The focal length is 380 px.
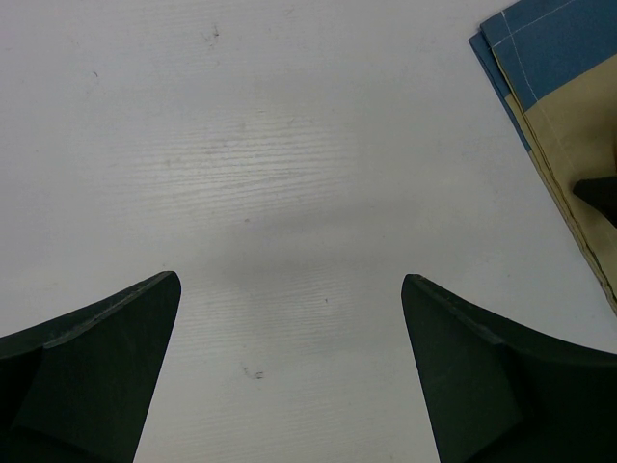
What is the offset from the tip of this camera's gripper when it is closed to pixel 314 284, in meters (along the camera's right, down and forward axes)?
(0.014, 0.021, 0.160)

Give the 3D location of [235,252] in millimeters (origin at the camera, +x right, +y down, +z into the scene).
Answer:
(-55, 12, 301)

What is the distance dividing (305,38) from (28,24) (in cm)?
20.2

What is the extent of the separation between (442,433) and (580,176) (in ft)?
1.011

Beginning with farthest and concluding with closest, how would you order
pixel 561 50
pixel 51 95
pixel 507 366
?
pixel 561 50 > pixel 51 95 > pixel 507 366

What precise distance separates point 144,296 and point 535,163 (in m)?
0.325

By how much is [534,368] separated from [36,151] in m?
0.335

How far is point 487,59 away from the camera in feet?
0.993

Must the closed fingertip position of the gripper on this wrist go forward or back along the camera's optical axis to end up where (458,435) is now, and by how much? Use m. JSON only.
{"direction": "back", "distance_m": 0.053}

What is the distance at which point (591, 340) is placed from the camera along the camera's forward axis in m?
0.337

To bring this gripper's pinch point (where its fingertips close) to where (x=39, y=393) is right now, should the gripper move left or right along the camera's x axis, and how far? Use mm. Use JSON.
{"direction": "left", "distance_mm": 46}

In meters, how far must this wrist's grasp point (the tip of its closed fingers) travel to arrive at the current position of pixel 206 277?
0.169

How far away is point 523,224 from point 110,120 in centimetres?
34.6

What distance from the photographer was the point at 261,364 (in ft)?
1.023

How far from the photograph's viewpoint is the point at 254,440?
1.042 feet

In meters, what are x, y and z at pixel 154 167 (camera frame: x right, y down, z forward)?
(-0.115, -0.054, 0.289)

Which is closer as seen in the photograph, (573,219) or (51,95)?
(51,95)

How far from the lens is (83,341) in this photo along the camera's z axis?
8.6 cm

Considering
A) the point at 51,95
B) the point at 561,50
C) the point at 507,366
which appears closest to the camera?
the point at 507,366

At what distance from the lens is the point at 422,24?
0.297 metres

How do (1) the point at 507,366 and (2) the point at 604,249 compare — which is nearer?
(1) the point at 507,366

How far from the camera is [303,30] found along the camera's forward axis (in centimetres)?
28.9

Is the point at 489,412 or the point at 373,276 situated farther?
the point at 373,276

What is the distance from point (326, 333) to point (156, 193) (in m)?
0.176

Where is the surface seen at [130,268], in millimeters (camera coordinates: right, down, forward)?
(-137, 24, 295)

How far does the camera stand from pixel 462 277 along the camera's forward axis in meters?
0.320

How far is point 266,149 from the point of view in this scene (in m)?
0.295
